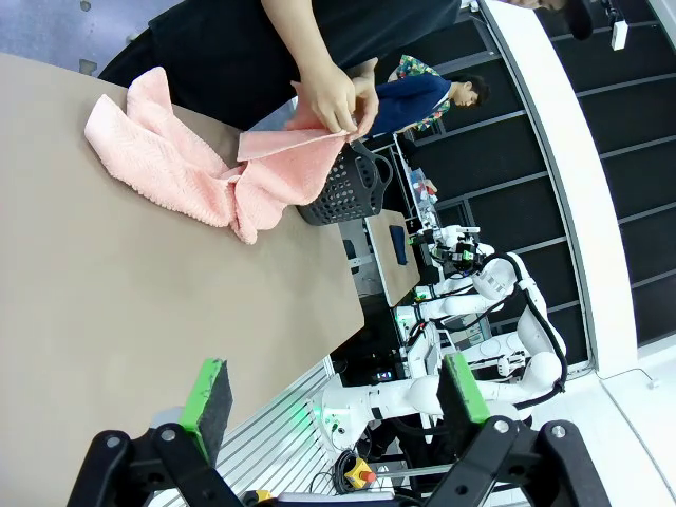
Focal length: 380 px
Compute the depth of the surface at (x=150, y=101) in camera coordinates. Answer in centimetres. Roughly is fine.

55 cm.

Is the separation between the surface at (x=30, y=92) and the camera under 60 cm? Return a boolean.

True

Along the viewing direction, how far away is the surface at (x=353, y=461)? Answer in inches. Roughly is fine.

45 in.

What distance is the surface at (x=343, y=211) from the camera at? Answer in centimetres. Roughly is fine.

103 cm.

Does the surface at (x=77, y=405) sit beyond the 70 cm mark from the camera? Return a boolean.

False

